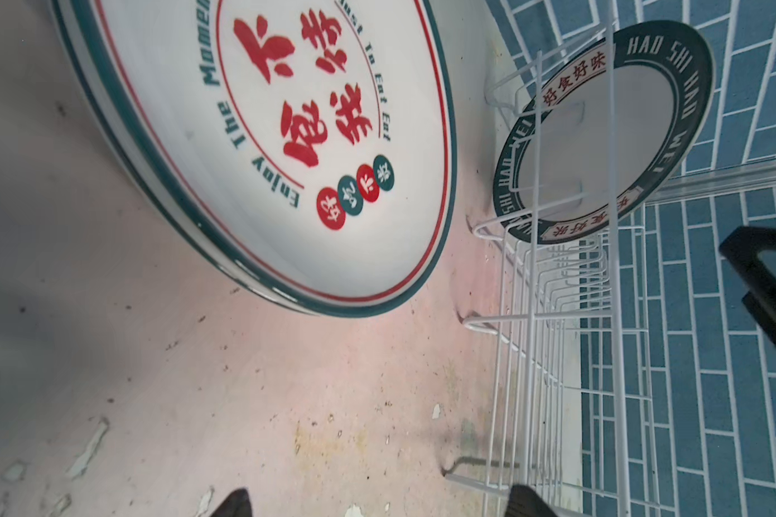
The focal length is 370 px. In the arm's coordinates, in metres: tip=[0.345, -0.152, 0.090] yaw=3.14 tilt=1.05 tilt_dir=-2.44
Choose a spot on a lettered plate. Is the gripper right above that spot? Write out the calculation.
Lettered plate: at (253, 45)
Going straight down, the gripper lands at: (205, 451)
Error right in the picture ≈ -0.001 m
Error up in the picture ≈ 0.146 m
Picture right, in the arm's axes = (cos(yaw), sin(yaw)) = (cos(3.14), sin(3.14)) = (-1.000, 0.002)
Picture up, in the arm's axes = (-sin(yaw), cos(yaw)) = (-0.002, -1.000)
Move = error right × picture right + error up × picture up = -0.001 × (-1.000, 0.002) + 0.146 × (-0.002, -1.000) = (0.001, -0.146) m
New position = tip + move = (0.345, -0.152) + (0.001, -0.146) = (0.346, -0.298) m
Distance to move = √(0.001² + (-0.146)²) = 0.146 m
Lined up (within 0.02 m)? 0.146 ≥ 0.02, so no
